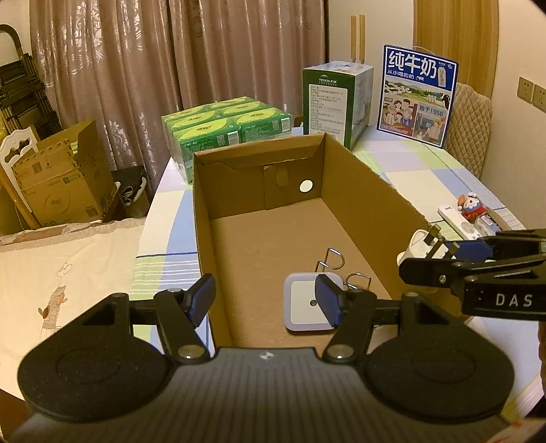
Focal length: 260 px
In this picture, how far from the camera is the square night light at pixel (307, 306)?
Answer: 26.0 centimeters
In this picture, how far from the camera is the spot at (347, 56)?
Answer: 102.0 centimeters
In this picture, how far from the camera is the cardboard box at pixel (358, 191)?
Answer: 33.1 centimeters
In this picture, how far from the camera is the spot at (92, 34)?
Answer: 92.8 centimeters
